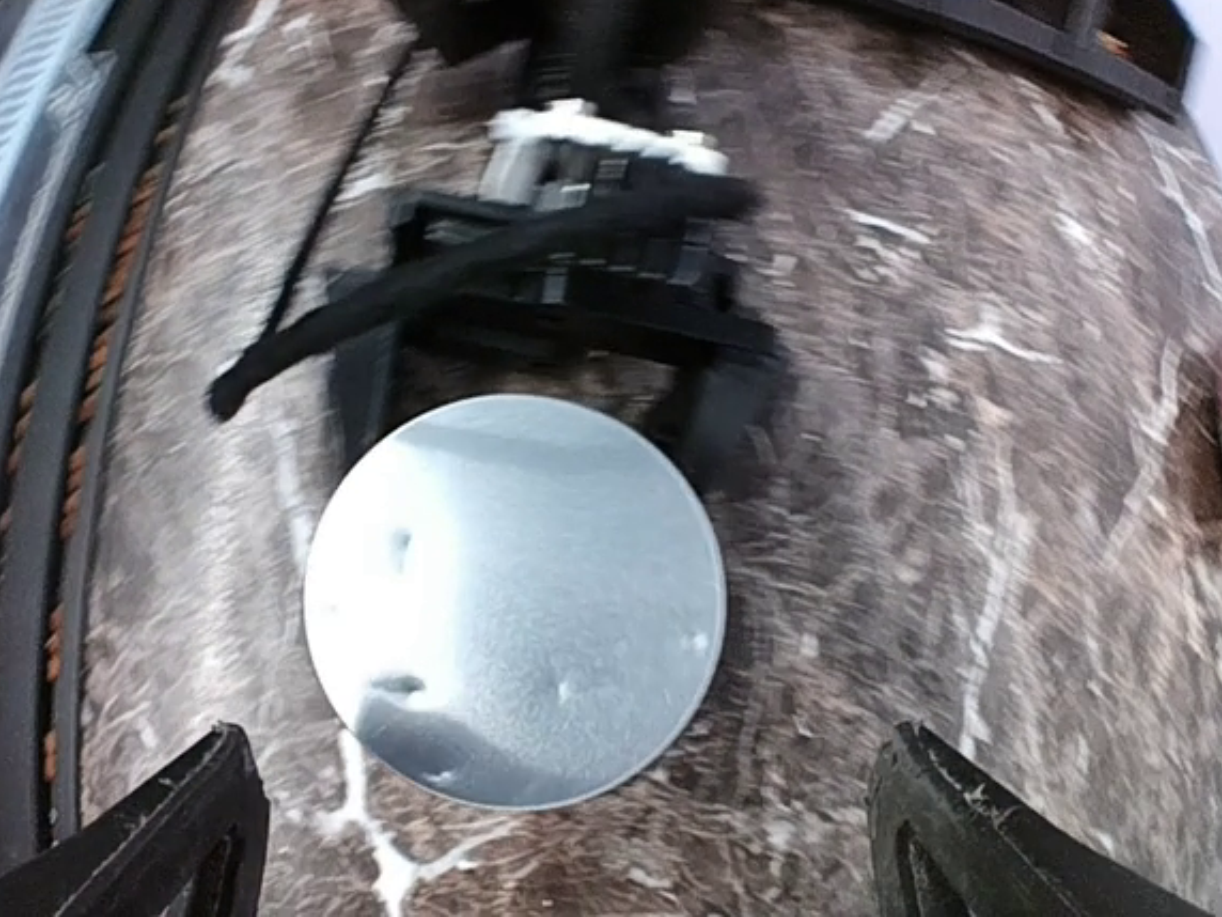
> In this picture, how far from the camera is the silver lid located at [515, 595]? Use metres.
0.138 m
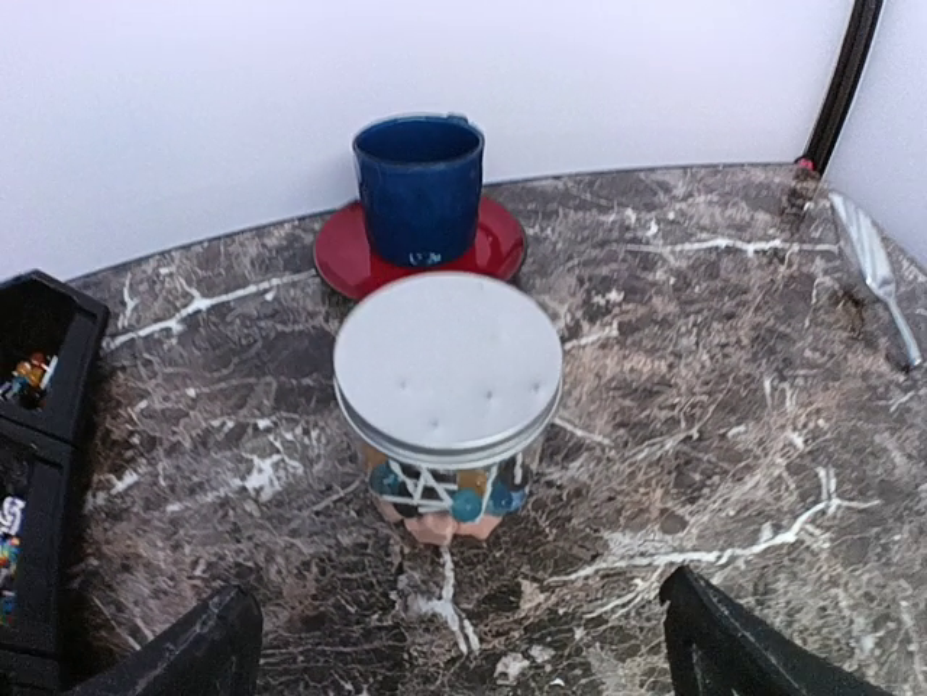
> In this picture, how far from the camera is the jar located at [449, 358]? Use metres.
0.178 m
